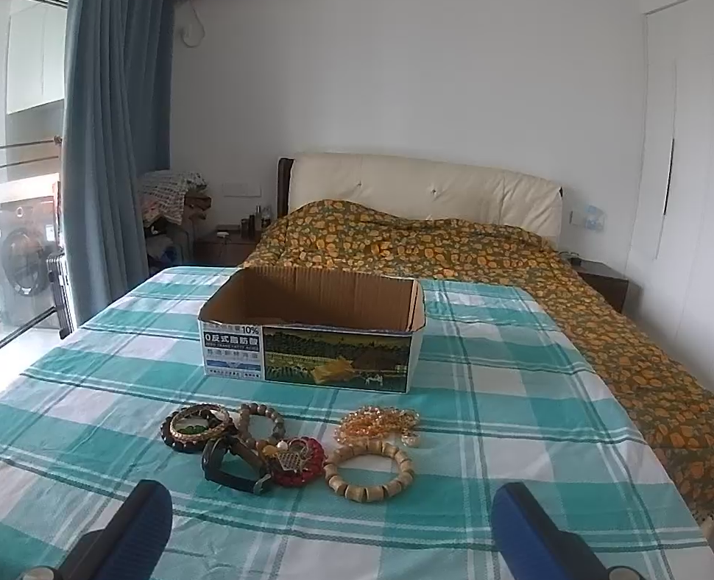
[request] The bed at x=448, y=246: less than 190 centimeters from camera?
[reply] Nope
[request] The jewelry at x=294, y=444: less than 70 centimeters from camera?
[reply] Yep
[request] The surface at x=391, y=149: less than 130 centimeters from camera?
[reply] Nope
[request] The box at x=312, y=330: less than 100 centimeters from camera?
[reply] Yep
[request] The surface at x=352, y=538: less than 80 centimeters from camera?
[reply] Yep
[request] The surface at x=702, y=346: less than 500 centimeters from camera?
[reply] Yep
